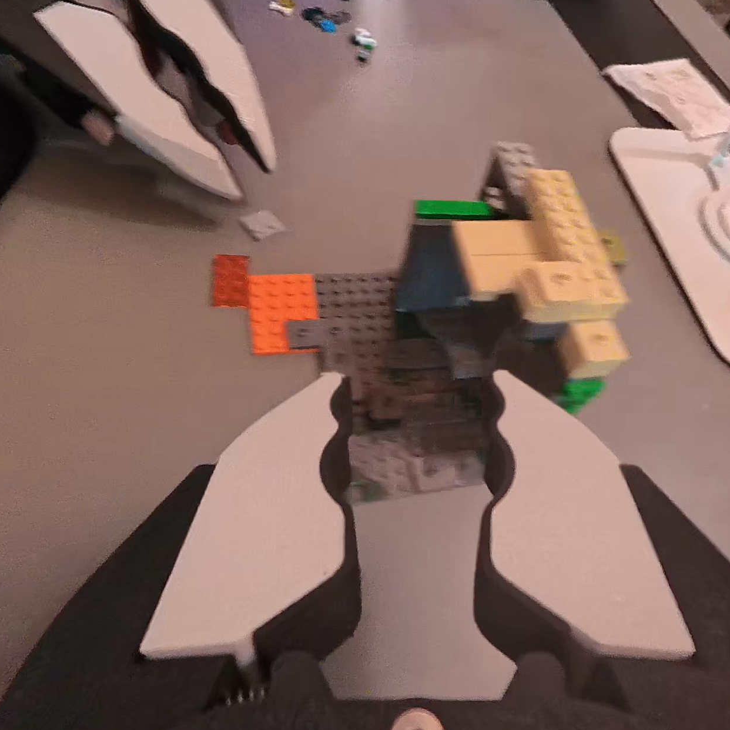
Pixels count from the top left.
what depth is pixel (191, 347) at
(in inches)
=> About 10in from the camera.
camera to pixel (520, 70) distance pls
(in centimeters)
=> Maybe 40cm.
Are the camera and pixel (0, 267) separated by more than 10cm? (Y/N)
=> Y
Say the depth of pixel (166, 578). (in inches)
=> That's 3in.
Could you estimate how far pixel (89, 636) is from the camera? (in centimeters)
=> It's 6cm away.
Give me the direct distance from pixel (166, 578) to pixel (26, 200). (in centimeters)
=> It comes to 28cm.
